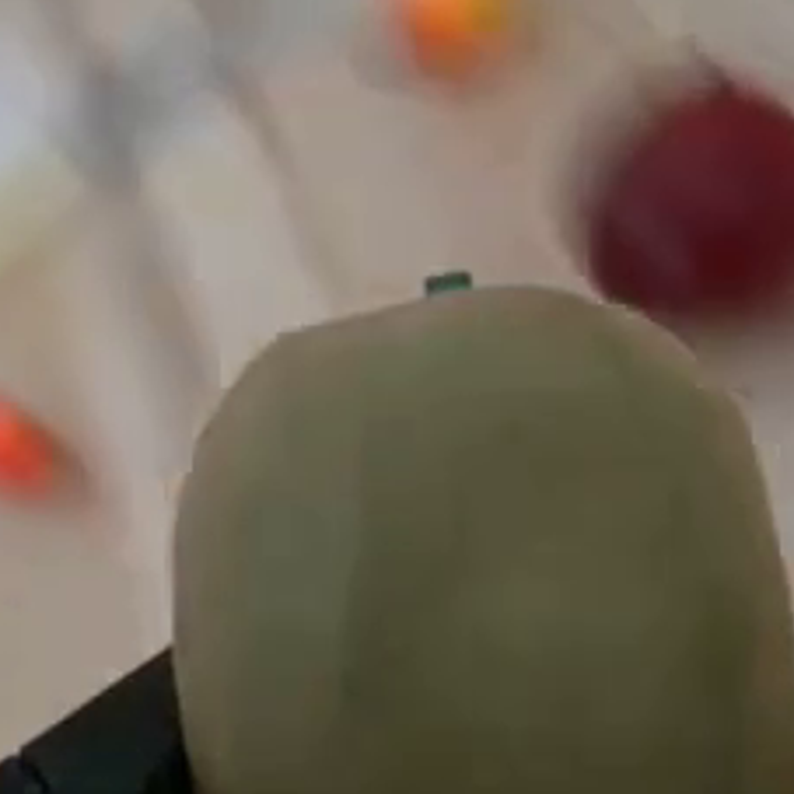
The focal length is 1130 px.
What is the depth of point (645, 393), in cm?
7.1
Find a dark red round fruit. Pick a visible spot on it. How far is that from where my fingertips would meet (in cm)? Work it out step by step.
Where the fingertips would meet: pixel (474, 657), depth ~ 10.9 cm
Dark red round fruit: pixel (704, 194), depth ~ 19.5 cm
Ahead = object depth - fingertip depth = 19.5 - 10.9 = 8.6 cm
Right of the fingertips ~ 4.8 cm
Down from the fingertips ~ -6.5 cm
Total distance = sqrt(ahead**2 + right**2 + down**2) = sqrt(8.6**2 + 4.8**2 + (-6.5)**2) = 11.8 cm
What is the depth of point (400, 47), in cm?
30.2
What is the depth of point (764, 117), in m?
0.196
